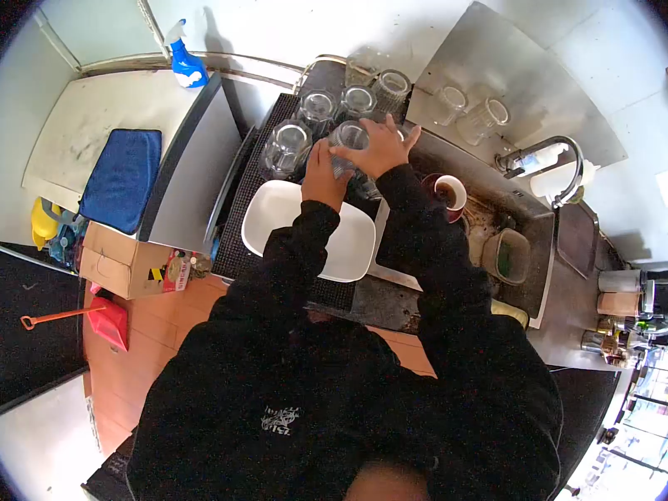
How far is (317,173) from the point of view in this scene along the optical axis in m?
0.40

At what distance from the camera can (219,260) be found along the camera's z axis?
460mm

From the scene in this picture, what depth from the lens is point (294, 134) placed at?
0.41 meters

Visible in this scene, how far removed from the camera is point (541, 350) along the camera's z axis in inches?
21.44

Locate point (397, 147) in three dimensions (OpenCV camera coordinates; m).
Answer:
(0.095, -0.157, 0.360)

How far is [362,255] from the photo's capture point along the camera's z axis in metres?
0.48

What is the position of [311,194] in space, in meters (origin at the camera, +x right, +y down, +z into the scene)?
(-0.036, -0.090, 0.406)

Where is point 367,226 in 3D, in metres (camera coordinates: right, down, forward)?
(0.063, -0.046, 0.489)

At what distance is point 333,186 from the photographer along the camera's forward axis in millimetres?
402

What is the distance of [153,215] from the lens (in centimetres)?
53.3

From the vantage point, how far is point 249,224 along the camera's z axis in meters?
0.42

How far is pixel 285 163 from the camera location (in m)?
0.42

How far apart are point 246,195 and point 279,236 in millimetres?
151
